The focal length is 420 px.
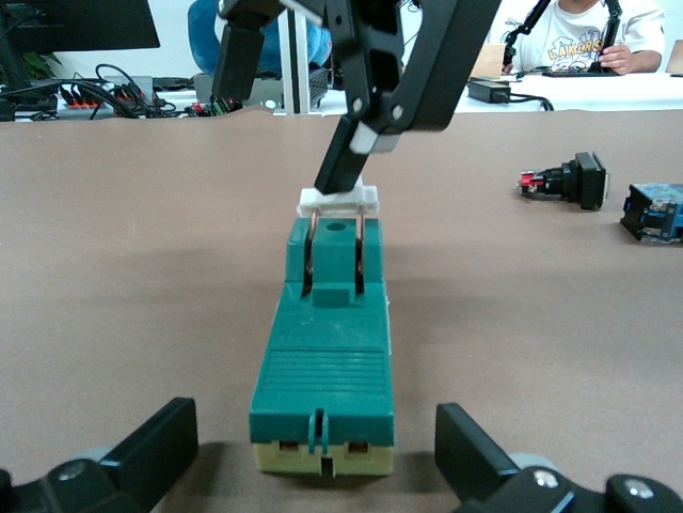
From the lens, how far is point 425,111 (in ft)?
0.533

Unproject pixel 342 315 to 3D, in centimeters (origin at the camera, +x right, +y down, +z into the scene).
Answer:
(-0.1, 2.0, 15.5)

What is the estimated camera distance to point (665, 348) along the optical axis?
0.597 feet

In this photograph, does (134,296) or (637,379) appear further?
(134,296)

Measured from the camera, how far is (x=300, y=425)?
0.119 metres

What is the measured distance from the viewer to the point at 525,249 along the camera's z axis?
266mm

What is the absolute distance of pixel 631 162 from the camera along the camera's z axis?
427mm

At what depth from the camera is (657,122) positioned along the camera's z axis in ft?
1.955

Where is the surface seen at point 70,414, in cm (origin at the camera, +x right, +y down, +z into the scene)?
(-10.3, 5.8, 15.4)

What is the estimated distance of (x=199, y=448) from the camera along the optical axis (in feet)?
0.465

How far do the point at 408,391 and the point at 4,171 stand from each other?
0.487 meters

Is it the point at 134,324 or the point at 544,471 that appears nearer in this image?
the point at 544,471

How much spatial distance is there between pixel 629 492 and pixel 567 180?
28.8 centimetres

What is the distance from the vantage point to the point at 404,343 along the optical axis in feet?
0.615

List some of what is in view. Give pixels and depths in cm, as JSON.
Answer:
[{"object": "load switch", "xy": [326, 369], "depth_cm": 13.2}]

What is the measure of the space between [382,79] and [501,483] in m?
0.157

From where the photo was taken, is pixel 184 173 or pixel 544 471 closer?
pixel 544 471

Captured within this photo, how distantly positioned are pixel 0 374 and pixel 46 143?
48.4 centimetres
